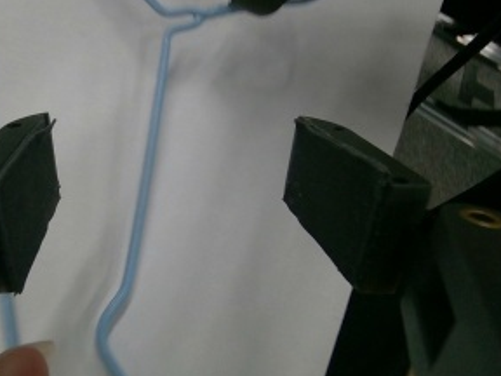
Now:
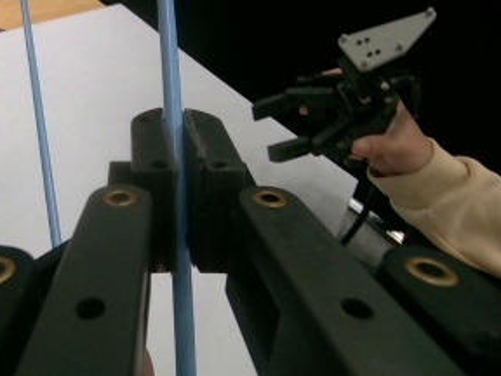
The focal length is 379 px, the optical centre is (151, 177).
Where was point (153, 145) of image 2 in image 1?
on the gripper
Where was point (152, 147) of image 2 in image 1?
on the gripper
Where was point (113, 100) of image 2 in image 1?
out of view
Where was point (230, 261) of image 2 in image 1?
on the gripper
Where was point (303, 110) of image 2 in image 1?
out of view
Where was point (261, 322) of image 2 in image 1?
on the gripper
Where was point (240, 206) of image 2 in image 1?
on the gripper
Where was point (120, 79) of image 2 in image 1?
out of view
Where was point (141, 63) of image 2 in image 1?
out of view
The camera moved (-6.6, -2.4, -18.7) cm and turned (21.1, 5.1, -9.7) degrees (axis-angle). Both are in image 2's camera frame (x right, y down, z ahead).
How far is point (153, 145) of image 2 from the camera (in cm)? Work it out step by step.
Same point in image 1: it moves with the camera, so can't triangulate
Depth: about 9.8 cm
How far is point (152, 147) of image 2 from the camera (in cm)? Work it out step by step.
Same point in image 1: it moves with the camera, so can't triangulate
Depth: about 9.7 cm
